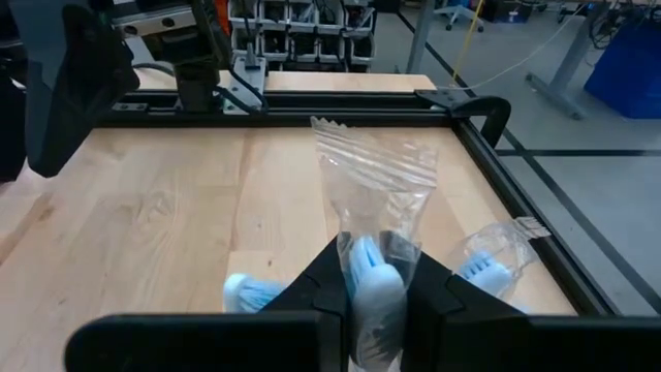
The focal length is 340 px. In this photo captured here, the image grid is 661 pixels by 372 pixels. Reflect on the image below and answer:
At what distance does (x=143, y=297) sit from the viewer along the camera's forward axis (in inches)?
10.52

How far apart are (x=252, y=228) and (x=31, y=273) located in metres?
0.184

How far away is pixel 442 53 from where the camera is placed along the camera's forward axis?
10.026 feet

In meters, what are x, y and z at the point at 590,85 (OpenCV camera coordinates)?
(2.069, -0.818, 2.639)

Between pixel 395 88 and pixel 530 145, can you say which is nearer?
pixel 395 88

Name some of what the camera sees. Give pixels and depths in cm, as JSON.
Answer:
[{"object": "wrapped toothbrush", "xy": [373, 271], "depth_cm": 7.3}]

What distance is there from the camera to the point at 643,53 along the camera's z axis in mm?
2237

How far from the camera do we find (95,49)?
16.7cm

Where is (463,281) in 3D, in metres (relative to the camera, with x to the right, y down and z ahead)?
(0.028, 0.020, 0.071)

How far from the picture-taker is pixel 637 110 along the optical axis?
2335mm

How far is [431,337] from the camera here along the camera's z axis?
0.061 metres

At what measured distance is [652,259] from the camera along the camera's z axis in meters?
1.398

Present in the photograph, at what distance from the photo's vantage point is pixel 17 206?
327mm

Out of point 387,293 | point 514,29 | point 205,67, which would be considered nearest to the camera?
point 387,293

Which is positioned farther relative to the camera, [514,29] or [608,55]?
[514,29]

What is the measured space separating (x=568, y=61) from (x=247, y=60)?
8.813 feet

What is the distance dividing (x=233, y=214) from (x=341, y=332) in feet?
0.992

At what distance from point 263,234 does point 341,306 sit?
0.274 meters
